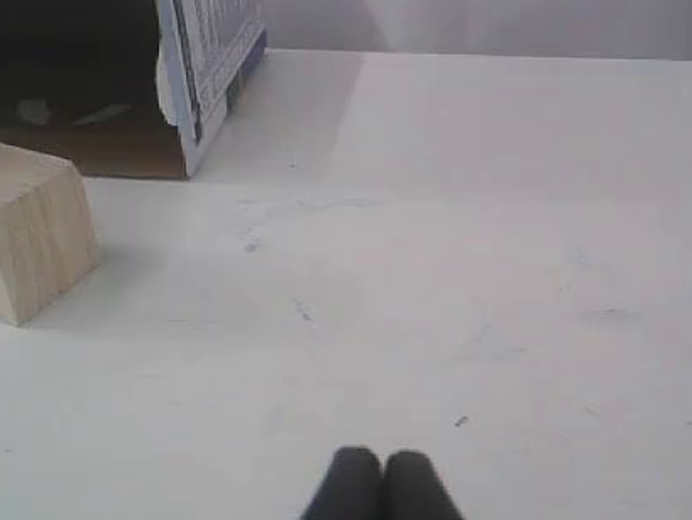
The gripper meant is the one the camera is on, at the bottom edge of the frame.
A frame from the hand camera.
Q1. how far sideways is the cube @ [4, 227] from the tool tip
Measure in cm. Digits only. Positive means right.
A1. -16.5

Q2. How far forward along the gripper's pointing direction does the cube @ [4, 227] sit relative to the gripper's fingertips? Measure in cm. Digits only.
A2. 26.0

